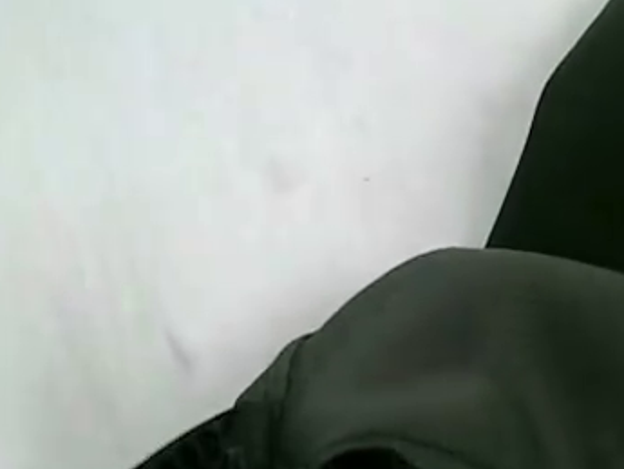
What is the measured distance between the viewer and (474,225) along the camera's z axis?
181mm

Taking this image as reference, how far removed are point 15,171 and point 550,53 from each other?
152 millimetres

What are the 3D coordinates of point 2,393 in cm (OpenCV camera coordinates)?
(-8.5, 4.4, 22.3)

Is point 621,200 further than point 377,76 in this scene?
No

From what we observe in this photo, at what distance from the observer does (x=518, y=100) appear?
185 mm

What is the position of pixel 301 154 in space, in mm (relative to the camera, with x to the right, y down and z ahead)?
(-3, -20, 204)

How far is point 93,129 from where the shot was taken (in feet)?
0.770

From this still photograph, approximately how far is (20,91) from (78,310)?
0.074 meters

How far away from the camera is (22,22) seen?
0.848ft

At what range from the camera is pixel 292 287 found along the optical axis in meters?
0.196

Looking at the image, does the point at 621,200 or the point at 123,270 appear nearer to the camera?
the point at 621,200

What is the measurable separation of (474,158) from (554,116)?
0.025 m

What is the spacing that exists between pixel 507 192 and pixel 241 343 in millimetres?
72

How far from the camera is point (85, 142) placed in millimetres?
235

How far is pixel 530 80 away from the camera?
0.185 metres

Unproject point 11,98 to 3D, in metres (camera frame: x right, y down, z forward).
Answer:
(-0.090, -0.040, 0.251)

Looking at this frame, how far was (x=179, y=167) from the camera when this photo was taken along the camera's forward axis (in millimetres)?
219

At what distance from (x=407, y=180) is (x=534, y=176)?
0.035m

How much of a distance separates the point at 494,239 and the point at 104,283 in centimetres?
10.6

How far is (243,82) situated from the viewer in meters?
0.218

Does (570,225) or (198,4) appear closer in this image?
(570,225)
